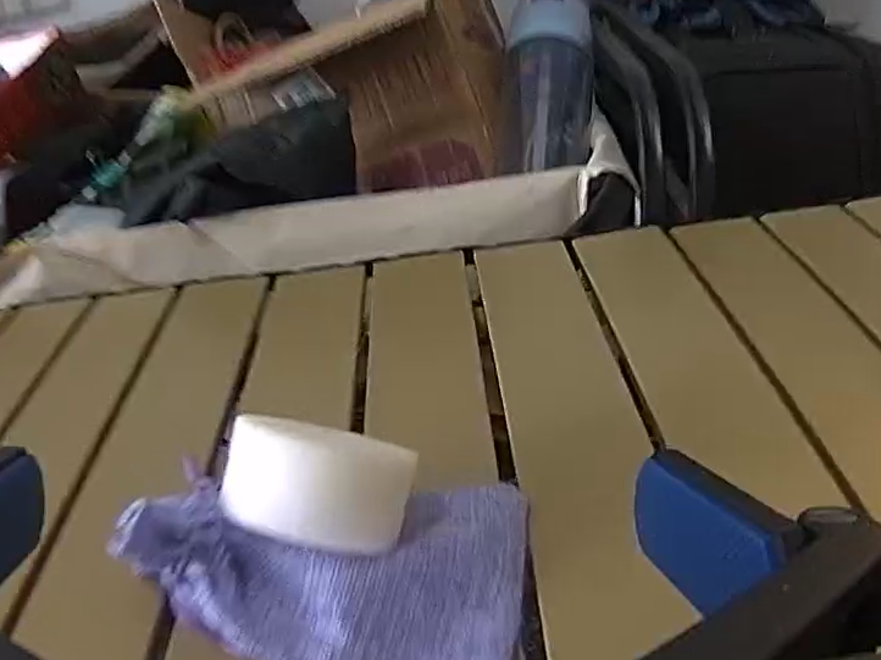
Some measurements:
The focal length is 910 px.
**Which side of the photo, bottom or top, should a crop start from so that the purple cloth pouch disappears before the white tape roll?**
bottom

**To slide the white tape roll to the nearest side edge of the photo, which way should it move, right or left?**
left

**If a horizontal line swept up the image from its bottom edge, which would it touch first, the white tape roll or the purple cloth pouch?**
the purple cloth pouch

